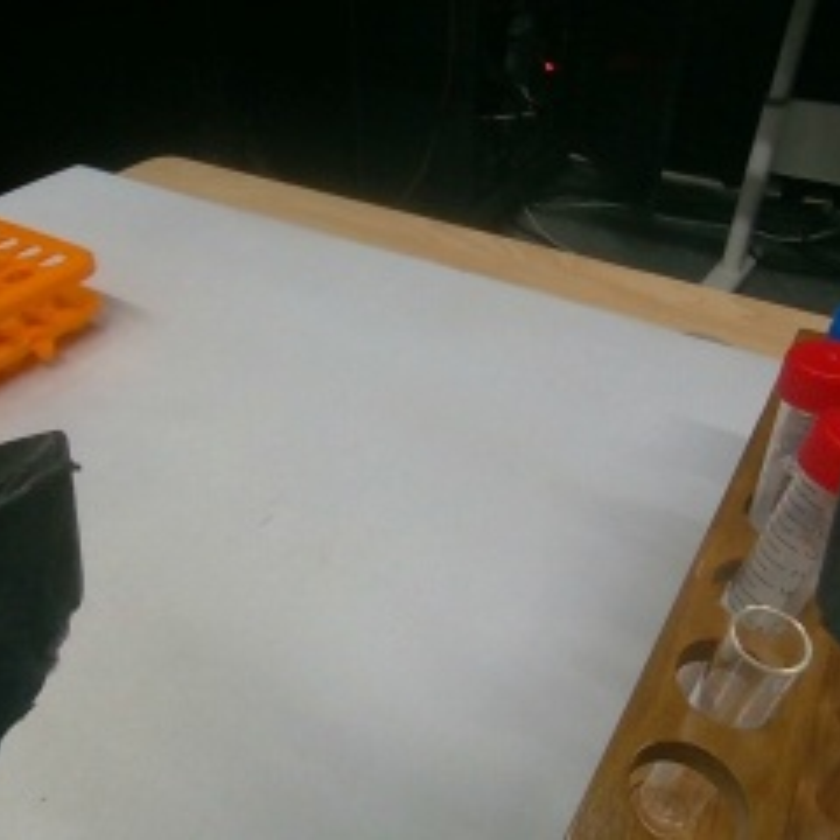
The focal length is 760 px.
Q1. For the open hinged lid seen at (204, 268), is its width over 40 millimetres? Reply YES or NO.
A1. not in this picture

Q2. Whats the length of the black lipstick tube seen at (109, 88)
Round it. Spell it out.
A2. not found

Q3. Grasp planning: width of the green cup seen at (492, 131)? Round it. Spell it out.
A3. not in this picture

